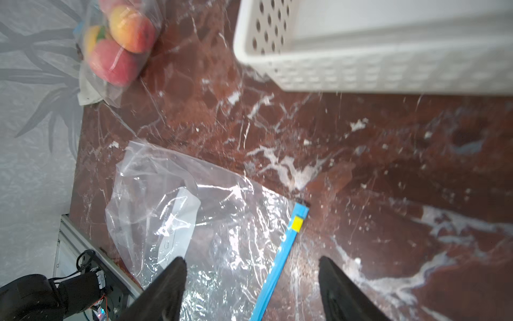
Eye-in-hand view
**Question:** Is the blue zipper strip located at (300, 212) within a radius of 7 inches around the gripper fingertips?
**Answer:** yes

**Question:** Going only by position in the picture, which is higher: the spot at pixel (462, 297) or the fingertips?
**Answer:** In the picture, the fingertips appear higher than the spot at pixel (462, 297).

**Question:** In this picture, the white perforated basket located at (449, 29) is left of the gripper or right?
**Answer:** Right, as far as I can tell.

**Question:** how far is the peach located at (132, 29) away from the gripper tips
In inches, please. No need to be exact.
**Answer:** 15 inches, roughly.

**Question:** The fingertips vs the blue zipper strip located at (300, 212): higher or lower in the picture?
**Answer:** The fingertips are lower in the picture.

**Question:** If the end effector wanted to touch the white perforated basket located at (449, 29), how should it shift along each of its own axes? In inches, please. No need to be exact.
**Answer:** Go 6 inches right, 4 inches up and 4 inches forward.

